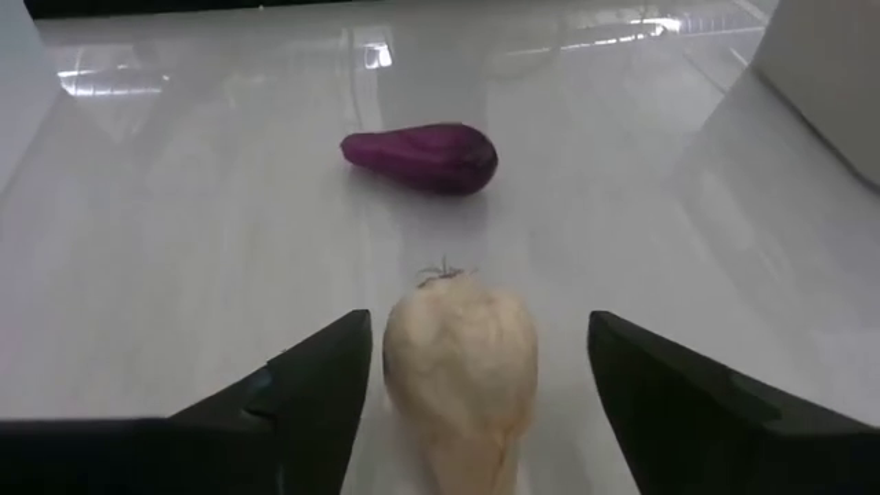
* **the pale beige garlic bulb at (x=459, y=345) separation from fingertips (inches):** 0.9
